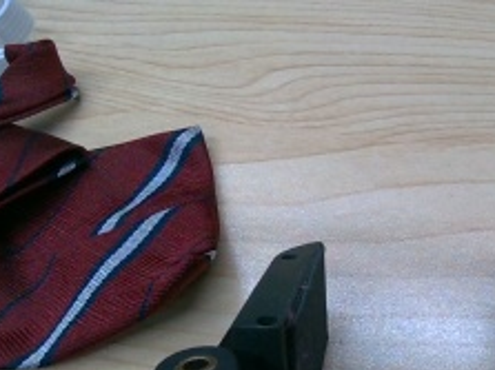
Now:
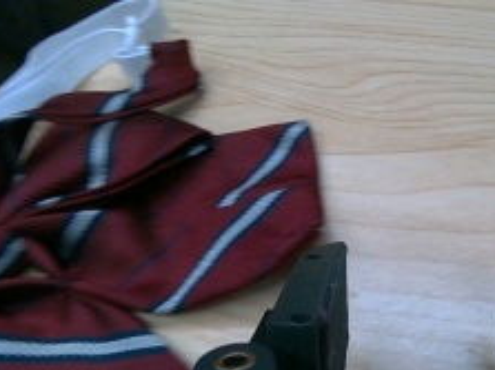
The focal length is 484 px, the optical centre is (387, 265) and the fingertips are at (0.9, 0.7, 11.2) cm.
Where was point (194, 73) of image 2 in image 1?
[68, 78]
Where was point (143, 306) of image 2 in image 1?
[3, 363]
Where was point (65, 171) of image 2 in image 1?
out of view
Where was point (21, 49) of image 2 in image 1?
out of view
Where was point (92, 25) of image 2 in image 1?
out of view
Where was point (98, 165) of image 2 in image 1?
out of view
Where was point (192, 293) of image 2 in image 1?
[64, 341]
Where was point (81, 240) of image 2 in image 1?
out of view
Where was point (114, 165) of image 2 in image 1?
out of view
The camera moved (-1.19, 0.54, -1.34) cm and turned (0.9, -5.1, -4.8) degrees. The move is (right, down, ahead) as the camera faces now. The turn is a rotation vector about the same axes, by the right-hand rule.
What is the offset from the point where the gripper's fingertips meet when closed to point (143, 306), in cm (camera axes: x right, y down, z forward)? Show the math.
In image 1: (3, 363)
Lens distortion: small
Corrected for the turn = (3, 363) rotated by (-0.9, 5.1, 4.8) degrees = (61, 336)
Parallax in x = 61 - 143 = -82 px
Pixels from centre = 61 - 387 = -326 px
Depth = (focal length · move right - pixels from centre · move ahead) / parallax = (484 · (-1.19) - (-326) · (-1.34)) / (-82) = (-575.96 - 436.84) / (-82) = -1012.8 / (-82) = 12.4 cm
Right of the camera = (x - centre x) · depth / focal length = (143 - 387) · 12.4 / 484 = -6.3 cm
Down from the camera = (y - centre y) · depth / focal length = (306 - 265) · 12.4 / 484 = 1.1 cm
From the fingertips = (right, down, depth) - fingertips = (-6.3, 1.1, 12.4) - (0.9, 0.7, 11.2) = (-7.2, 0.4, 1.2) cm
Between the fingers? no
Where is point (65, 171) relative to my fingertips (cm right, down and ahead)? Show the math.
In image 1: out of view, so can't triangulate
Estimated depth ≈ 13.2 cm
Right of the camera = (x - centre x) · depth / focal length = (65 - 387) · 13.2 / 484 = -8.8 cm
Down from the camera = (y - centre y) · depth / focal length = (171 - 265) · 13.2 / 484 = -2.6 cm
From the fingertips = (right, down, depth) - fingertips = (-8.8, -2.6, 13.2) - (0.9, 0.7, 11.2) = (-9.7, -3.3, 2.0) cm
Between the fingers? no
